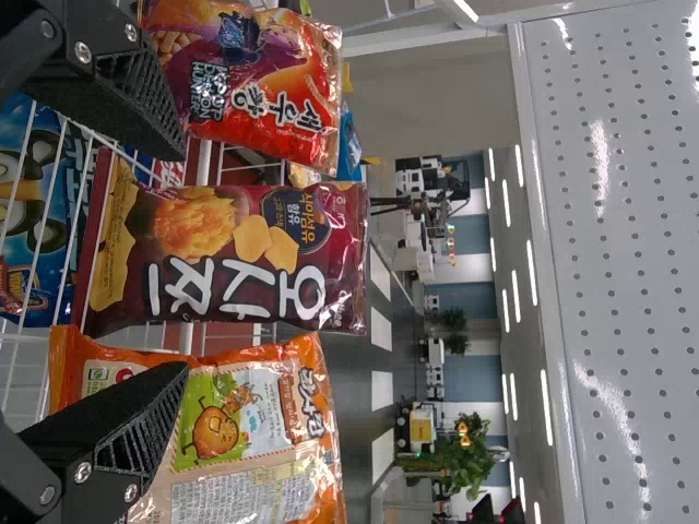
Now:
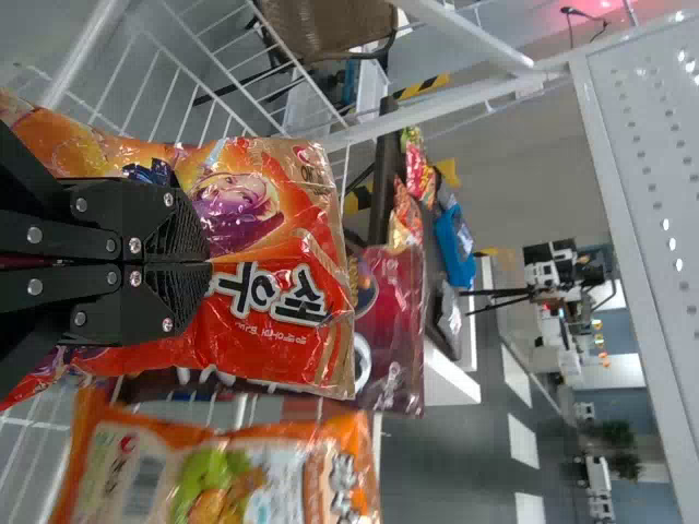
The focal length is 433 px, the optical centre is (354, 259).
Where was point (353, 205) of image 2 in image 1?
hidden
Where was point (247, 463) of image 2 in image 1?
[234, 383]
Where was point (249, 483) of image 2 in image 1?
[239, 399]
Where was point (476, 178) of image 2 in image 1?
[368, 85]
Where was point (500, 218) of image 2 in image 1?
[386, 129]
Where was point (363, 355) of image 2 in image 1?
[319, 284]
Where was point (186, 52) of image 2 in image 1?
out of view
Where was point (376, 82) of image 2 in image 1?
out of view
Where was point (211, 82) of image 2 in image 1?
out of view
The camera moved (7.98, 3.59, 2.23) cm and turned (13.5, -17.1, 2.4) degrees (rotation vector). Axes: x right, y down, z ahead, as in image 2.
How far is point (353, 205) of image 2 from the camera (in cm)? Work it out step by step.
Match in image 1: hidden, so can't triangulate
Depth ≈ 206.7 cm
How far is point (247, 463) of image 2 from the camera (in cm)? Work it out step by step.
Match in image 1: (234, 383)
Lens distortion: small
With the camera's turn undone = (234, 383) rotated by (-13.5, 17.1, -2.4) degrees = (369, 500)
Disparity in x = 369 − 247 = 122 px
Pixels from centre = 369 − 354 = 15 px
Depth = (focal length × move right − pixels from centre × move ahead) / disparity = (433 × 7.98 − 15 × 2.23) / 122 = (3455.34 − 33.45) / 122 = 3421.89 / 122 = 28.0 cm
